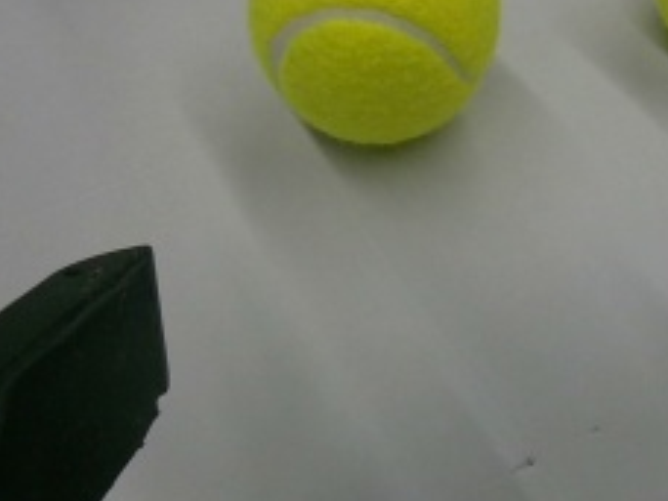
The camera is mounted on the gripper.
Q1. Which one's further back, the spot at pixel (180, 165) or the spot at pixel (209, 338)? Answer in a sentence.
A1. Given the spot at pixel (180, 165) and the spot at pixel (209, 338), the farther one from the lens is the spot at pixel (180, 165).

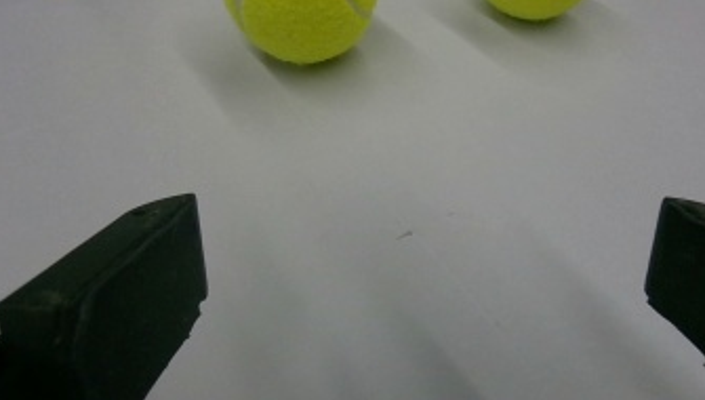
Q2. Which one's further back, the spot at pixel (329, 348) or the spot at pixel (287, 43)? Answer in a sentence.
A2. Given the spot at pixel (329, 348) and the spot at pixel (287, 43), the farther one from the lens is the spot at pixel (287, 43).

